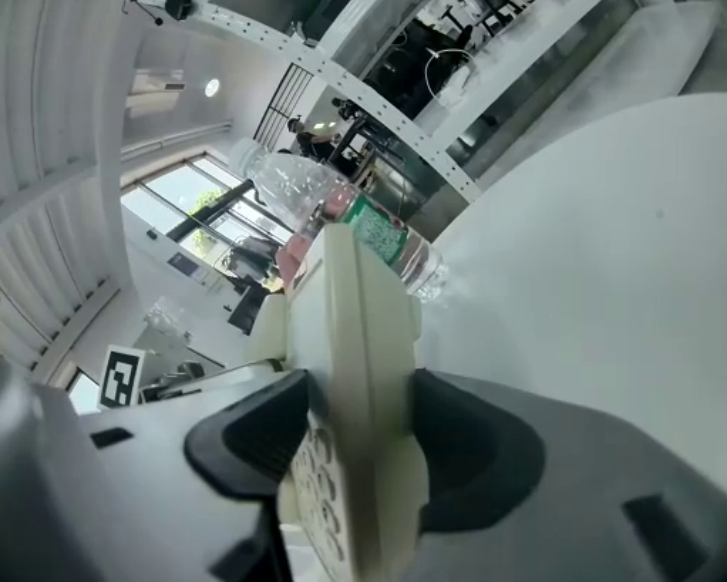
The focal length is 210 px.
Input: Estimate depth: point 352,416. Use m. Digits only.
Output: 0.08
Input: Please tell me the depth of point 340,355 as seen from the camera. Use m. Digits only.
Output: 0.08
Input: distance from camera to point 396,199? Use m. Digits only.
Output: 1.66
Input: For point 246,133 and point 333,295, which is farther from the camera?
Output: point 246,133
